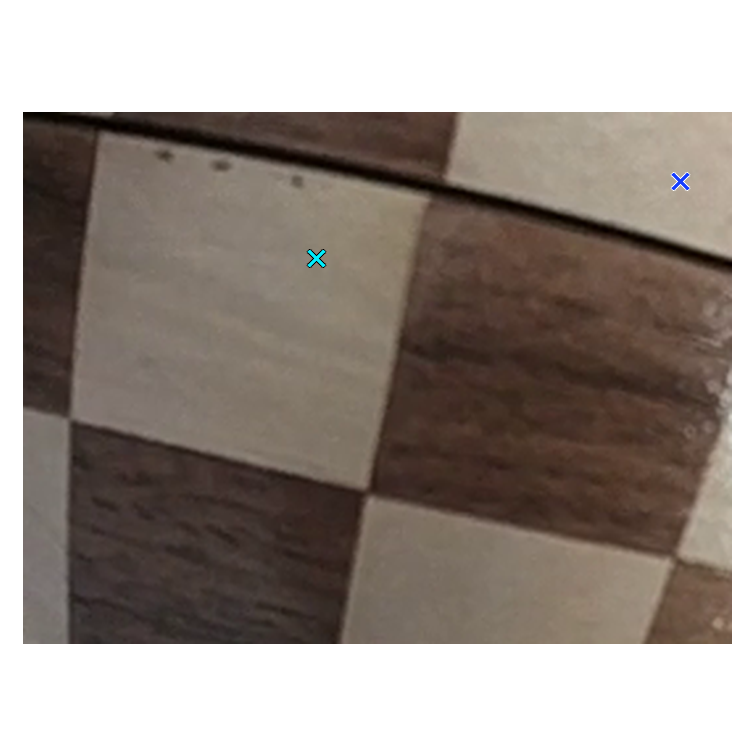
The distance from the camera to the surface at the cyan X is 78 millimeters.
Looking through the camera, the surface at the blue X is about 71 millimeters away.
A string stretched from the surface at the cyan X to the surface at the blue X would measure 32 millimeters.
